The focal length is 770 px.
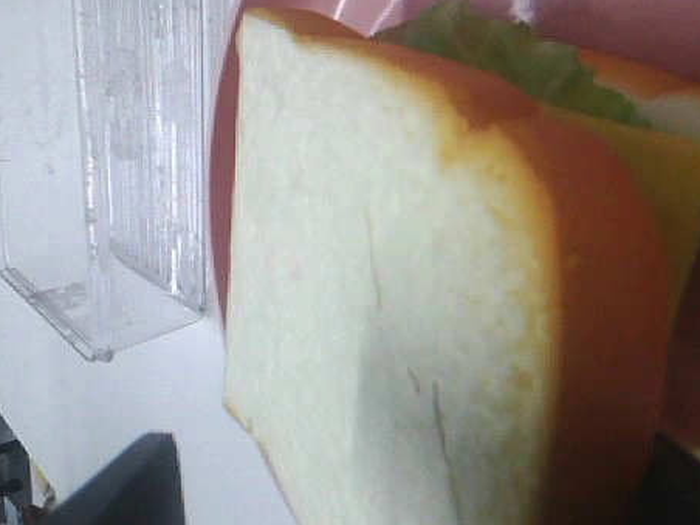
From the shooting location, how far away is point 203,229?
32.1cm

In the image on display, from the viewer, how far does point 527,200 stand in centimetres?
8.8

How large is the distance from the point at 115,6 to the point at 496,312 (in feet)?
0.994

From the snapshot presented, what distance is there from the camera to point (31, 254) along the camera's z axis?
401 mm

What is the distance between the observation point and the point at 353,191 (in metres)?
0.127

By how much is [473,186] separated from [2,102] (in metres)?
0.342

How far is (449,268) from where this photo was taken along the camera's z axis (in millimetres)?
101

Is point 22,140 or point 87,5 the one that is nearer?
point 87,5

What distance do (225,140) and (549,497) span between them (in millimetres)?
177

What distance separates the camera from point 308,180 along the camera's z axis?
0.146m

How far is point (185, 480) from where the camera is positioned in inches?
15.10

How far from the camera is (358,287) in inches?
5.01

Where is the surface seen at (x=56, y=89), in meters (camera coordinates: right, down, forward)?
(-0.148, -0.088, 0.400)

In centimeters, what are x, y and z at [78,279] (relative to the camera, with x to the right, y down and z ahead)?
(-13.3, 0.8, 38.4)

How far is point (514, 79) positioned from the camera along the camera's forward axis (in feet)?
0.499

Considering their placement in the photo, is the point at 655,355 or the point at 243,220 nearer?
the point at 655,355

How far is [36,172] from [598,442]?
14.37 inches

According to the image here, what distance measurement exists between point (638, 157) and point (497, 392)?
0.060 metres

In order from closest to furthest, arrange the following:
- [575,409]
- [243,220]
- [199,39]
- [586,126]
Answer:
[575,409] < [586,126] < [243,220] < [199,39]

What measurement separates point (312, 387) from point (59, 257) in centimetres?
29.6

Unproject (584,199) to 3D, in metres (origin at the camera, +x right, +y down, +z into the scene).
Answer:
(0.027, -0.007, 0.089)

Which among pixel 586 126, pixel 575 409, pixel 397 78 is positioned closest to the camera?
pixel 575 409
